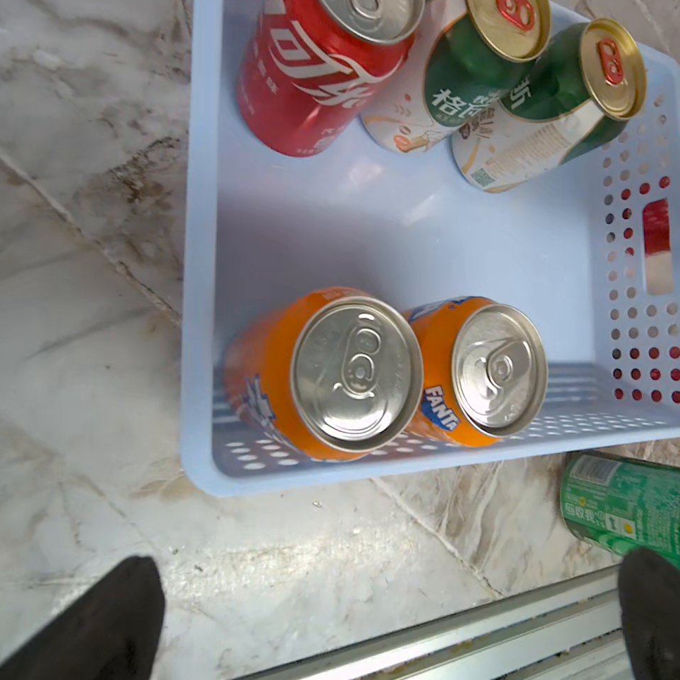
To line the gripper up with the red can at (342, 10), it should move 1.8 centimeters left and 10.2 centimeters up.
The orange can at (323, 368) is positioned to the gripper's left.
Compared with the fingertips, the dark green-and-white aluminium can at (676, 511) sits off to the side by 17.5 centimeters right.
The orange can at (323, 368) lies ahead of the gripper tips, along the gripper axis, by 7.9 centimeters.
Depth-wise, along the approach, the dark green-and-white aluminium can at (676, 511) lies in front of the fingers by 14.3 centimeters.
The red can at (342, 10) lies ahead of the gripper tips, along the gripper axis, by 15.0 centimeters.
